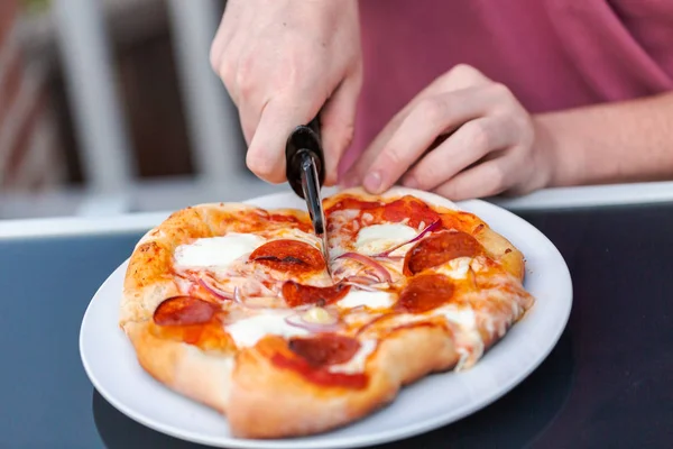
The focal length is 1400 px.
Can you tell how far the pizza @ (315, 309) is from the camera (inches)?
28.4

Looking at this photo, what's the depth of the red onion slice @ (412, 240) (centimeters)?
80.7

